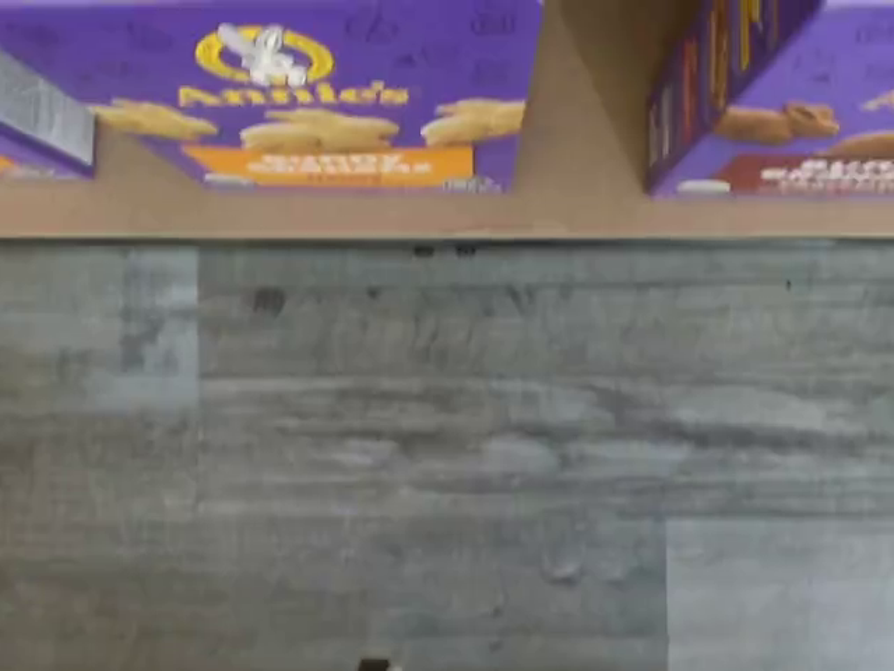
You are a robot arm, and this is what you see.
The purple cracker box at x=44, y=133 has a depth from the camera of 337 mm.
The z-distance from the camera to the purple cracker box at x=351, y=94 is 239 mm.
